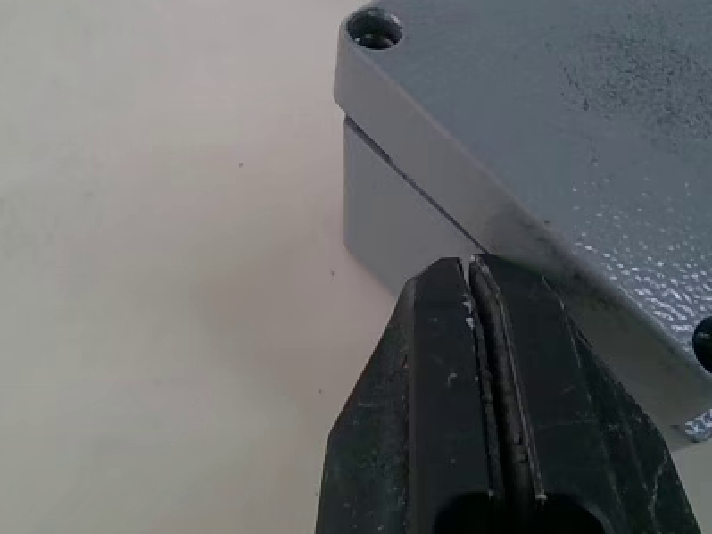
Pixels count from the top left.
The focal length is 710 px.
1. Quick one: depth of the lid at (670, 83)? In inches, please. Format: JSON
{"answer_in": 3.9}
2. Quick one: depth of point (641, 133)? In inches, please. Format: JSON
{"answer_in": 3.7}
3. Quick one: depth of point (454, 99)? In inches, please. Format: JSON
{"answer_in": 3.7}
